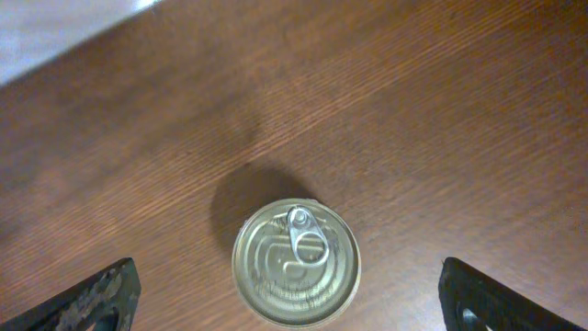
- Depth of the surface at <138, 178> from the viewer (mm)? Roughly is fine.
- 219 mm or so.
- The surface at <565, 46> is how far from the camera (mm)? Roughly is fine.
- The surface at <565, 46> sits about 214 mm away.
- Work out how far the surface at <561, 88> is from the surface at <48, 34>. Use mm. Roughly is fine.
- I get 382 mm.
- Give me the range from the camera to the surface at <48, 34>. Use mm. Roughly is fine.
- 226 mm, roughly.
- What's the distance to the surface at <434, 144> from the camera position (mm)? Roughly is fine.
- Somewhere near 211 mm.
- What depth would a depth sensor at the camera report for the surface at <108, 104> (mm)? Roughly is fine.
- 226 mm, roughly.
- I want to know how far the surface at <561, 88> is from the camera. Use mm. Roughly is fine.
- That's 211 mm.
